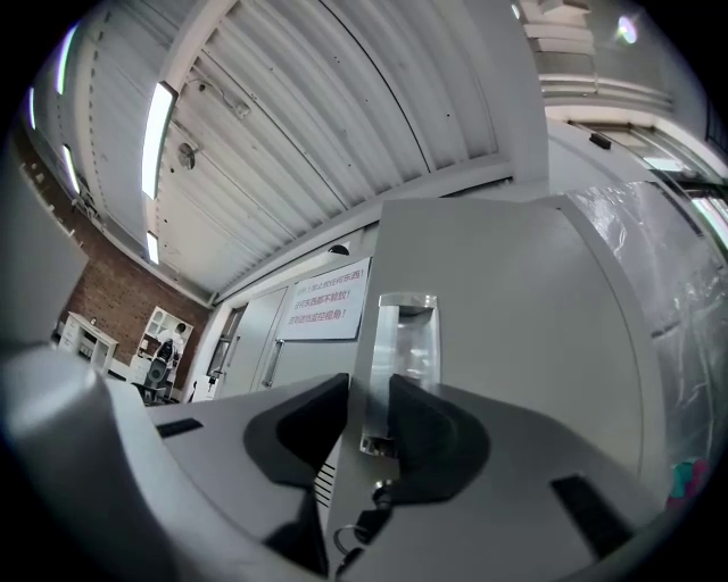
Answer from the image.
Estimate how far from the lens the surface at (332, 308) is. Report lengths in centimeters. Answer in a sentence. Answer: The distance from the camera to the surface at (332, 308) is 29.1 centimeters.
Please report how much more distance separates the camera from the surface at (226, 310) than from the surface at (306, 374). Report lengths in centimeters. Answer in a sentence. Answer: The additional distance from the camera to the surface at (226, 310), beyond the surface at (306, 374), is 300.5 centimeters.
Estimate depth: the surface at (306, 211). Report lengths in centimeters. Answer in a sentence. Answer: Measured from the camera, the surface at (306, 211) is 145.7 centimeters away.
